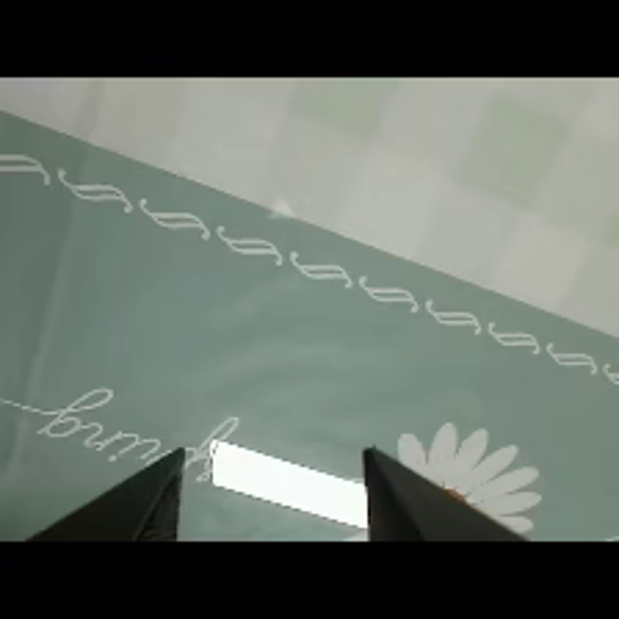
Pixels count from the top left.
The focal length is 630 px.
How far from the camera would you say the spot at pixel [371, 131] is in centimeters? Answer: 27.2 cm.
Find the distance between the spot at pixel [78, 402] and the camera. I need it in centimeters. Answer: 31.9 cm.
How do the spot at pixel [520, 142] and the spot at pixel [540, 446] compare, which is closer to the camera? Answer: The spot at pixel [520, 142].
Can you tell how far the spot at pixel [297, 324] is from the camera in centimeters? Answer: 30.9 cm.
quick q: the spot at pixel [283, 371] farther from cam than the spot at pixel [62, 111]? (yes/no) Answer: Yes.
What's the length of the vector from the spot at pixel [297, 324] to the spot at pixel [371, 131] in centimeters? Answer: 9.5 cm.
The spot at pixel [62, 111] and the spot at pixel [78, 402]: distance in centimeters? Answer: 13.8 cm.
